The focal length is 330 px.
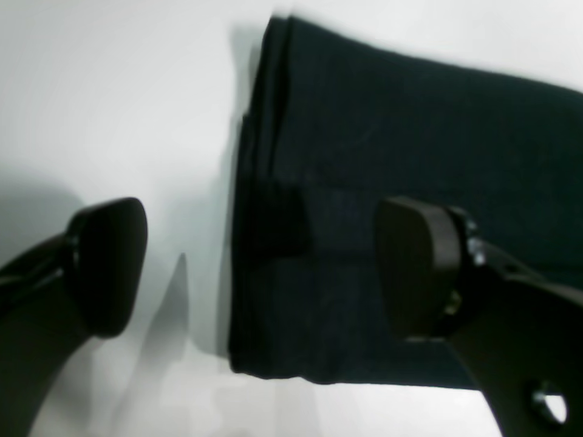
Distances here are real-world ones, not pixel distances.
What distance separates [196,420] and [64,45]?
0.199 metres

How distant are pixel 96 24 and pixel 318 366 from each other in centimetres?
21.0

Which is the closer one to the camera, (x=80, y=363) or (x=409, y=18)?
(x=80, y=363)

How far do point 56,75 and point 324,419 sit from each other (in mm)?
217

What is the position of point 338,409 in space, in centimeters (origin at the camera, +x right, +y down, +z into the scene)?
(2.2, 9.1, 15.8)

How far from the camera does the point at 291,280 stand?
140 millimetres

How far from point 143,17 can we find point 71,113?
0.214 feet

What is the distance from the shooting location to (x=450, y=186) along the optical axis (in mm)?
169

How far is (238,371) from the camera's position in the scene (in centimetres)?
15.0

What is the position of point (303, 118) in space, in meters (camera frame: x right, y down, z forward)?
(0.006, -0.051, 0.170)

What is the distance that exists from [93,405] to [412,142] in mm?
196

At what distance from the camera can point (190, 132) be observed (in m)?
0.165

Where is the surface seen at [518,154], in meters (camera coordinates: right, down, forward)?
(0.120, -0.034, 0.185)

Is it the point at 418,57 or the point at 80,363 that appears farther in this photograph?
the point at 418,57

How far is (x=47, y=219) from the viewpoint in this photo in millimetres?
147

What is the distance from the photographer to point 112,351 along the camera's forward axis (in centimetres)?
14.3

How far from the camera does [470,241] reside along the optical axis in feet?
0.236

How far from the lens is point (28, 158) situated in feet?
0.494

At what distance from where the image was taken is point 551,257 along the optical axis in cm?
17.1
